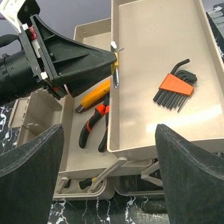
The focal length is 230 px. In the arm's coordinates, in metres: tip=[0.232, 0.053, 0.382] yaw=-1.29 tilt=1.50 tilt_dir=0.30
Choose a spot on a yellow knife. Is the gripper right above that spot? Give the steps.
Yellow knife: at (96, 95)
Where the gripper would land: (150, 192)
Offset right in the picture ~ -0.092 m
Offset up in the picture ~ 0.204 m
Picture right, in the arm's axes = (cos(yaw), sin(yaw)) = (cos(-1.29), sin(-1.29)) = (0.277, -0.961)
Picture up, in the arm's axes = (-sin(yaw), cos(yaw)) = (0.961, 0.277)
Move = offset right * picture right + offset up * picture up = -0.092 * (0.277, -0.961) + 0.204 * (0.961, 0.277) = (0.171, 0.145) m
Goal = tip + move = (0.232, 0.053) + (0.171, 0.145) = (0.403, 0.198) m
Length of the move = sqrt(0.171**2 + 0.145**2) = 0.224 m
Lined up (within 0.02 m)? 0.224 >= 0.02, so no
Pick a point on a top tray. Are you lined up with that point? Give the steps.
Top tray: at (150, 35)
Where the gripper would land: (150, 192)
Offset right in the picture ~ 0.037 m
Offset up in the picture ~ 0.289 m
Picture right, in the arm's axes = (cos(yaw), sin(yaw)) = (cos(-1.29), sin(-1.29)) = (0.277, -0.961)
Picture up, in the arm's axes = (-sin(yaw), cos(yaw)) = (0.961, 0.277)
Move = offset right * picture right + offset up * picture up = 0.037 * (0.277, -0.961) + 0.289 * (0.961, 0.277) = (0.288, 0.044) m
Goal = tip + move = (0.232, 0.053) + (0.288, 0.044) = (0.520, 0.097) m
Length of the move = sqrt(0.288**2 + 0.044**2) = 0.291 m
Lined up (within 0.02 m)? 0.291 >= 0.02, so no
